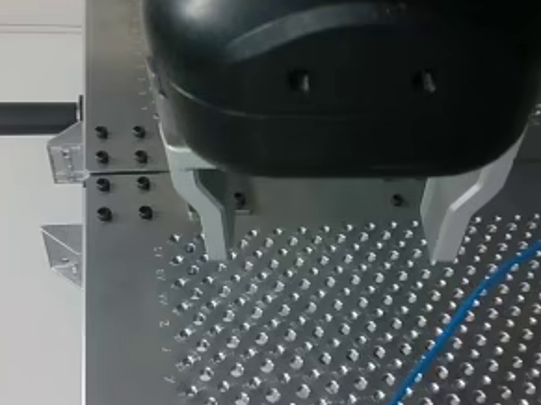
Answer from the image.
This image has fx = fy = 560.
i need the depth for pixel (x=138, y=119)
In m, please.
0.506
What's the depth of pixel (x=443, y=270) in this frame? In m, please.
0.446
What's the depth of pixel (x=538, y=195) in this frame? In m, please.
0.520
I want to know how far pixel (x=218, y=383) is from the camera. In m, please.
0.358
